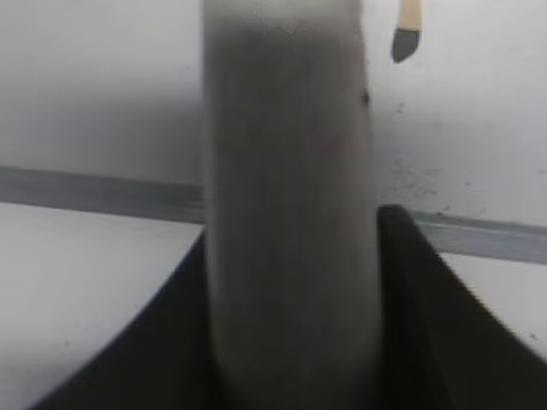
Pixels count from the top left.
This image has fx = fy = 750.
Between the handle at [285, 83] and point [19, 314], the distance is 5 in.
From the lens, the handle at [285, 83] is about 3 in away.
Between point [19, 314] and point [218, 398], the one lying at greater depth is point [19, 314].
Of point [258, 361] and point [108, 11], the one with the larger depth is point [108, 11].
